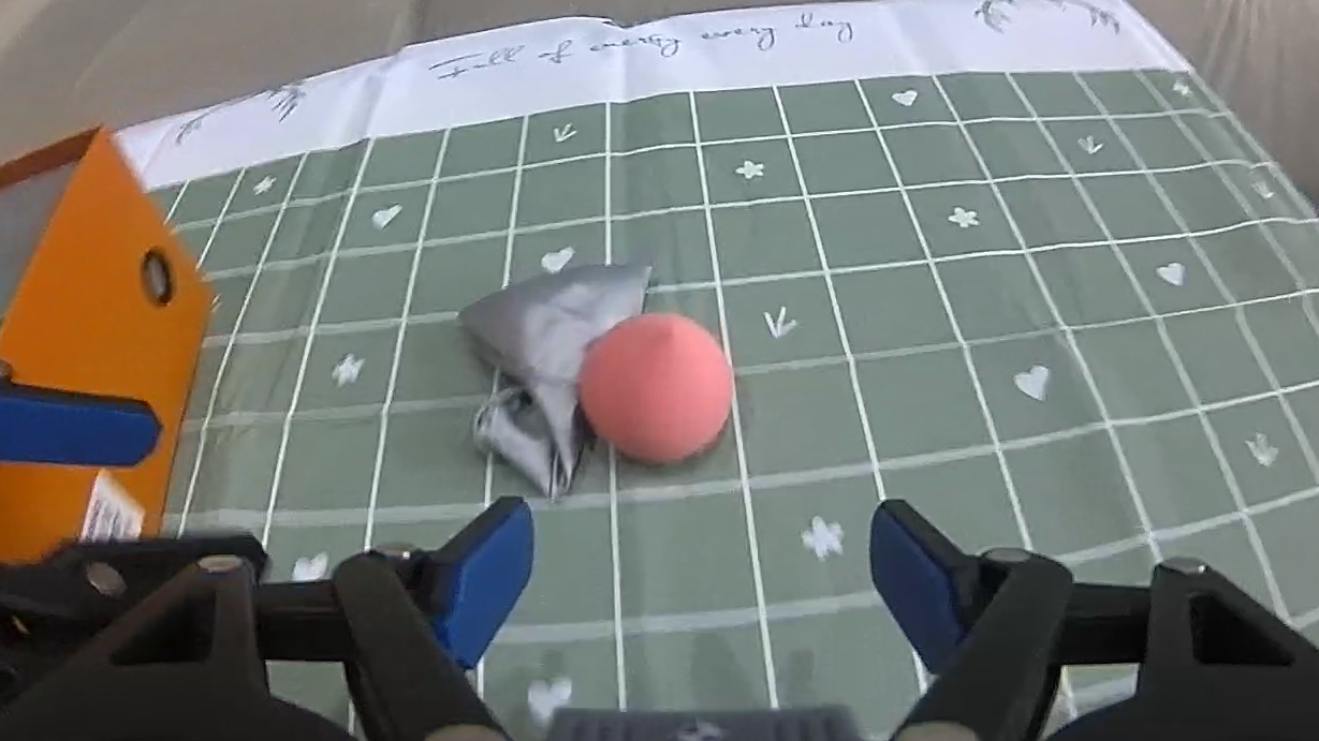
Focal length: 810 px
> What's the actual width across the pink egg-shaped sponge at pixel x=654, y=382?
Around 5.0 centimeters.
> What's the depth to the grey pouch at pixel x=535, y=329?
Around 29.2 centimeters.
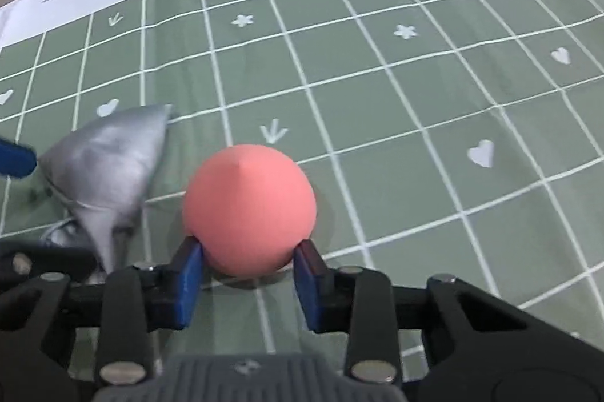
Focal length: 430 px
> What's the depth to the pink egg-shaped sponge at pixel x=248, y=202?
Around 13.5 centimeters.
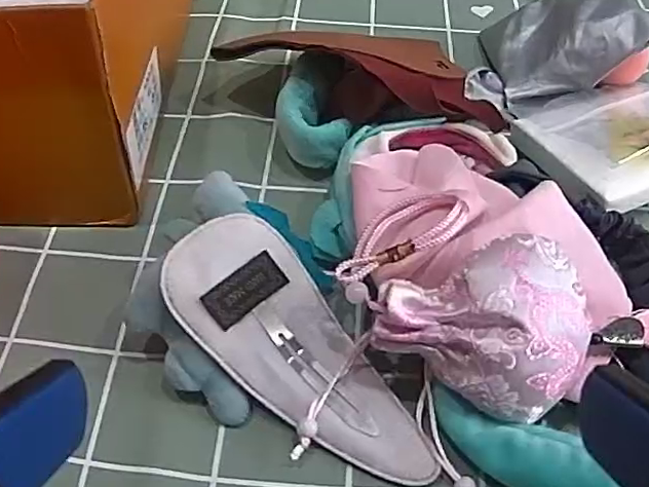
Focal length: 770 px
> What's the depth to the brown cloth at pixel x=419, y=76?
Around 35.0 centimeters.
